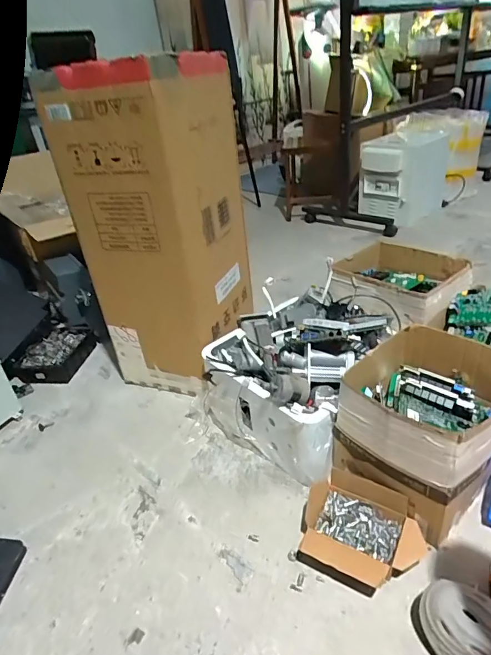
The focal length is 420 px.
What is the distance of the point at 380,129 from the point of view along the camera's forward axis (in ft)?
6.704

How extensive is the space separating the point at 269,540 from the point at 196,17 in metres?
2.593

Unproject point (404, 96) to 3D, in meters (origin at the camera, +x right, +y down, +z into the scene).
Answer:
(0.814, -1.184, 2.178)

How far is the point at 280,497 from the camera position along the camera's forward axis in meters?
0.940

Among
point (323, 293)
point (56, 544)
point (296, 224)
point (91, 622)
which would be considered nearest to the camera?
point (91, 622)

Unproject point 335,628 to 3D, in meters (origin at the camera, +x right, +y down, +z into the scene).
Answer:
(0.151, 0.504, 0.713)

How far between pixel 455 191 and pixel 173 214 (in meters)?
1.741

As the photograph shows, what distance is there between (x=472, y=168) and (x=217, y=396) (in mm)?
1951

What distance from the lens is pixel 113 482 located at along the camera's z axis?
1032 millimetres

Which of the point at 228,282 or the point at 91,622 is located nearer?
the point at 91,622

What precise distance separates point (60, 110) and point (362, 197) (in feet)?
5.074

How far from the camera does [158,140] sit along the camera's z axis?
0.870 m

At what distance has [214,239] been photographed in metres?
1.121

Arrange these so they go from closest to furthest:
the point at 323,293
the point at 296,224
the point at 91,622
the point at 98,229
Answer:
the point at 91,622, the point at 98,229, the point at 323,293, the point at 296,224

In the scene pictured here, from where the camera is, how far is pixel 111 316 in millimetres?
1172

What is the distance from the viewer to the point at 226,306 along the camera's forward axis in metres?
1.221

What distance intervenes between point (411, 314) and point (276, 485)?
510mm

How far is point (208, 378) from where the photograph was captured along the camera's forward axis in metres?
1.058

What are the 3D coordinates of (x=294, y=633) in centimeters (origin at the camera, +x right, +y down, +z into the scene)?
(8.3, 51.3, 71.3)

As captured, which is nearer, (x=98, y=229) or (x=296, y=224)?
(x=98, y=229)

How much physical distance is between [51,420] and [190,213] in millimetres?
718

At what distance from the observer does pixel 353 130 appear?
79.39 inches

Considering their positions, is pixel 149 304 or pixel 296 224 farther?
pixel 296 224
